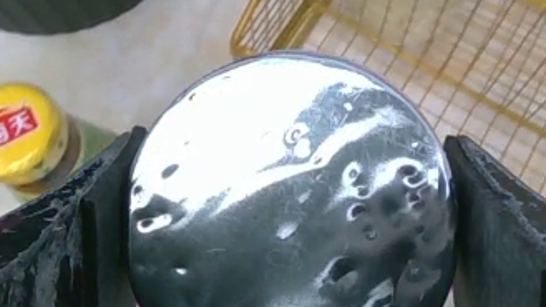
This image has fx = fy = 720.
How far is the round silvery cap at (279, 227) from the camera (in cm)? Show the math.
Real span: about 5.3 cm
Endpoints: (126, 222), (454, 233)
Span in pixels = sqrt((454 - 126)^2 + (233 - 222)^2) = 328 px
Distance from the camera = focal length * real span / span in pixels = 720 * 5.3 / 328 = 11.6 cm
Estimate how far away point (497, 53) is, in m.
0.448
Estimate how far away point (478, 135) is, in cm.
43.4
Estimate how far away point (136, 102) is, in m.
0.438
